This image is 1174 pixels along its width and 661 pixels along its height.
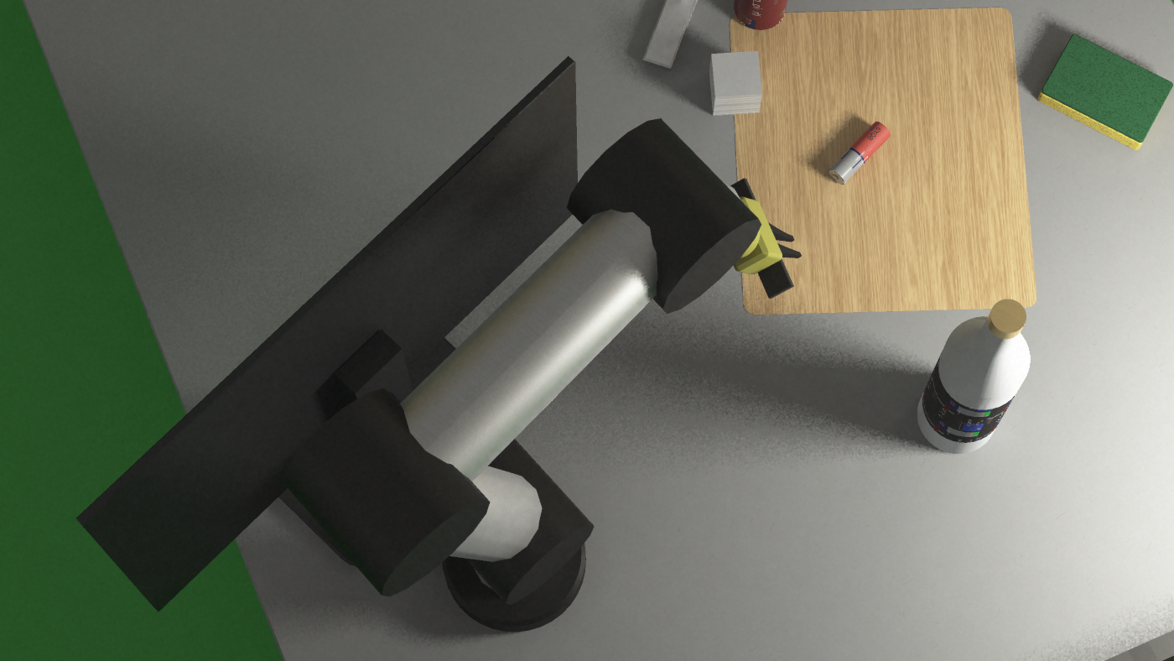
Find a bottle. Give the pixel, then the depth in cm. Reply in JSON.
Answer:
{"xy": [975, 379], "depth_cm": 208.0}

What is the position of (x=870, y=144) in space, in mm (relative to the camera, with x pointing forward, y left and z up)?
(2348, -280, 183)

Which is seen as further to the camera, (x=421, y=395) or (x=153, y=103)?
(x=153, y=103)

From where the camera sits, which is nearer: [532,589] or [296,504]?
[532,589]

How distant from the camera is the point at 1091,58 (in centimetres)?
237.0

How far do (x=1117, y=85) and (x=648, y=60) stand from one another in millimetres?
465

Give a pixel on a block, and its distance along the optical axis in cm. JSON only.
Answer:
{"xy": [735, 83], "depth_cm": 234.0}

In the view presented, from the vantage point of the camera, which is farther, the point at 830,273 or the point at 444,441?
the point at 830,273

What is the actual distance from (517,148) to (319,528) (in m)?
0.48

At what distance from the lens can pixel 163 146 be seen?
7.782 feet

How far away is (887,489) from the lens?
7.415ft

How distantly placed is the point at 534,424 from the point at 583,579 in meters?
0.16

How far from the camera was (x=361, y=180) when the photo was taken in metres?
2.36

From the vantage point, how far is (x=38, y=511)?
2904 mm

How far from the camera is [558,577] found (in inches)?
86.58

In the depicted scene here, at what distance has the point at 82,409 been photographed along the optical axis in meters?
2.94

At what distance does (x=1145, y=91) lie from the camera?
7.738ft

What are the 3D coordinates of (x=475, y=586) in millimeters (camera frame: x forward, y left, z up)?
(2197, 103, -236)

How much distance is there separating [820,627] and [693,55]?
592mm
